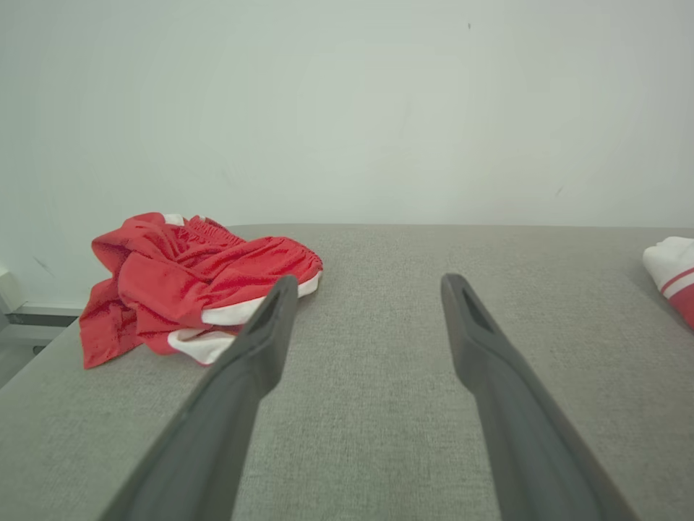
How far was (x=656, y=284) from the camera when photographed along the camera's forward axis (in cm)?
29.3

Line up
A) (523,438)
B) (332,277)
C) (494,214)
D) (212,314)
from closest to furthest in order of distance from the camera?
(523,438) < (212,314) < (332,277) < (494,214)

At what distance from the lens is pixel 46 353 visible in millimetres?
309

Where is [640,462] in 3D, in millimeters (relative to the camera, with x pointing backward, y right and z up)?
(-177, 167, -115)

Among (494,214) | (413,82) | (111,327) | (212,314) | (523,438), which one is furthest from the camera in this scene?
(494,214)

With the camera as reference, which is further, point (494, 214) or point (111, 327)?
point (494, 214)

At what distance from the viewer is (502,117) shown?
55.7 cm

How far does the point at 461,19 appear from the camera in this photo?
1.668ft

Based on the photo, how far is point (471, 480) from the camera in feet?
0.592

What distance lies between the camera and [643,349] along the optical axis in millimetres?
242

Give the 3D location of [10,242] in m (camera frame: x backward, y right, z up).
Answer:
(-0.774, -0.738, 0.039)

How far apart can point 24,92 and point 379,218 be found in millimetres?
671

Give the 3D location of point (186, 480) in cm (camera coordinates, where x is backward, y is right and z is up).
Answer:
(-5.6, -2.6, -3.6)

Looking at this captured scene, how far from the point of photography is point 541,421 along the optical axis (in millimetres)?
60

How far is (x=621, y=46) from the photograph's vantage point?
1.617ft

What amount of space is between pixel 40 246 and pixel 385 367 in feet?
2.862

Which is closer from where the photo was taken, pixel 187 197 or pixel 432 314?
pixel 432 314

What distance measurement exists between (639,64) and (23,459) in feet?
2.726

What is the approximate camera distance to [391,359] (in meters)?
0.254

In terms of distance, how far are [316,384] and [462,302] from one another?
0.566ft

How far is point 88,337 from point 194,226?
143 millimetres

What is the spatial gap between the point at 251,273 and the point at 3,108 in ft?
2.285
